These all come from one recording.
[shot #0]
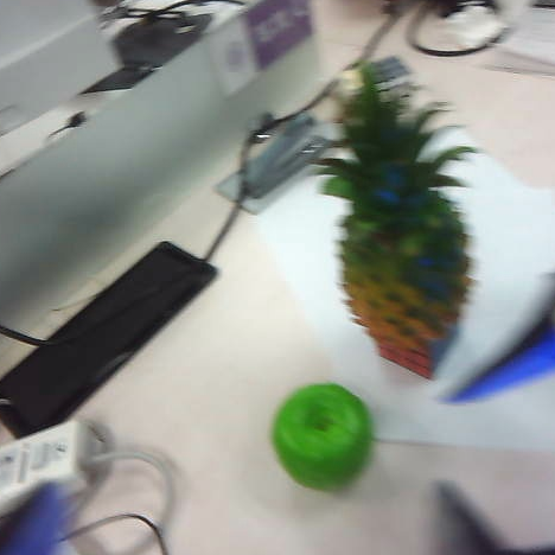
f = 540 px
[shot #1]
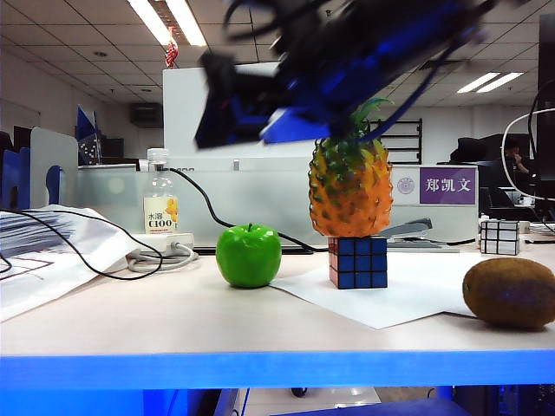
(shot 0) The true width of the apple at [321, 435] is 8 cm.
